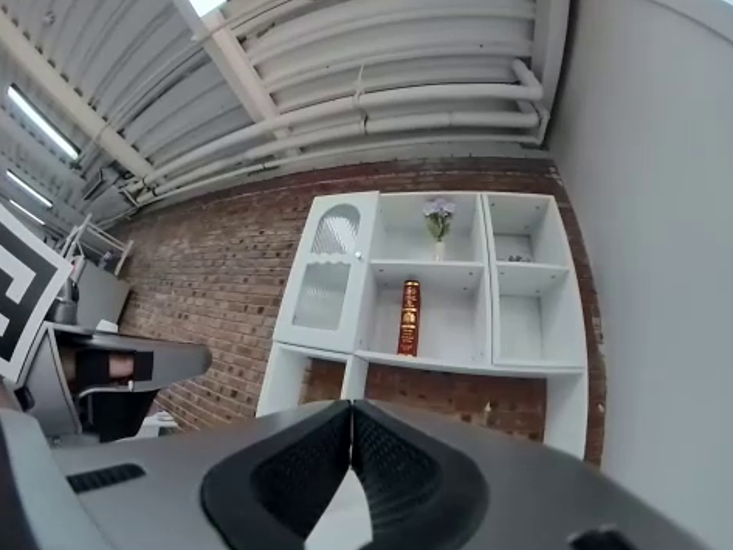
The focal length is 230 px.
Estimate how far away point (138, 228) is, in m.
2.516
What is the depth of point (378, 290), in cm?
97.2
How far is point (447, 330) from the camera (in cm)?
86.1
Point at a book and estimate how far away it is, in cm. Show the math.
Position in the image: (408, 315)
Opposite edges: (407, 355), (412, 281)
Apparent size = sqrt((412 - 407)**2 + (355 - 281)**2) = 74 px
Physical size ~ 25.5 cm
Depth = focal length * physical size / apparent size = 230 * 25.5 / 74 = 79.3 cm
